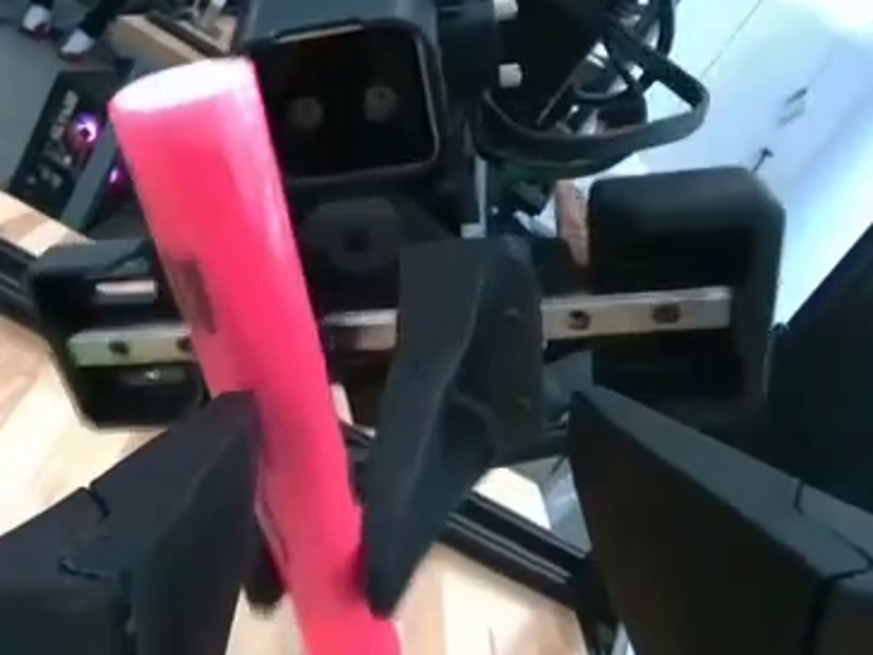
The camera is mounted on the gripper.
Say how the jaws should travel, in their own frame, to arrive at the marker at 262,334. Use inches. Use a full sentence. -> Relative to the gripper's fingertips, the marker at 262,334 is positioned 0.9 inches left, 0.5 inches up and 0.1 inches forward.
